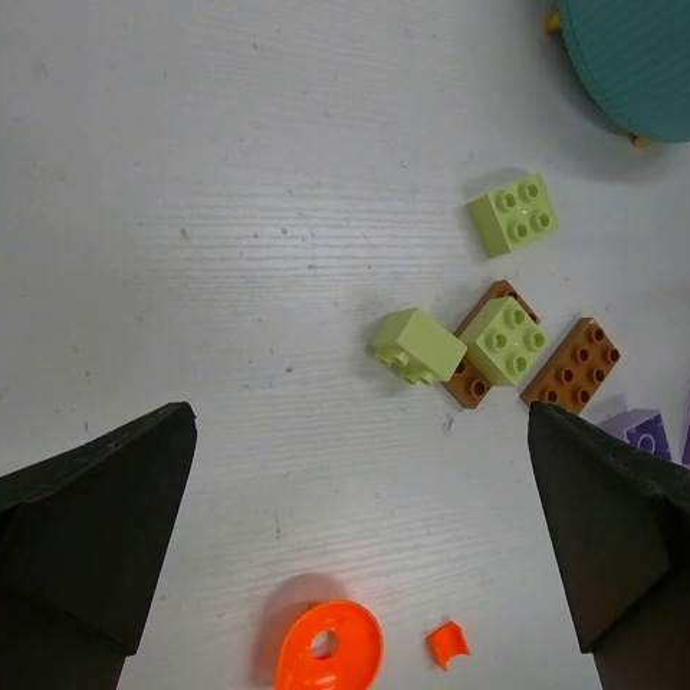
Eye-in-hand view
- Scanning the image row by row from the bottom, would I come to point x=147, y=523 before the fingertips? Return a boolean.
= True
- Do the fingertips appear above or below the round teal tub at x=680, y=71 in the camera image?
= Below
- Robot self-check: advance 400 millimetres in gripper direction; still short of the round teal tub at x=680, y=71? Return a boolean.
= False
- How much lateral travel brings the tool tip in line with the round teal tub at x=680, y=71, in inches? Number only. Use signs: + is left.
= -6.0
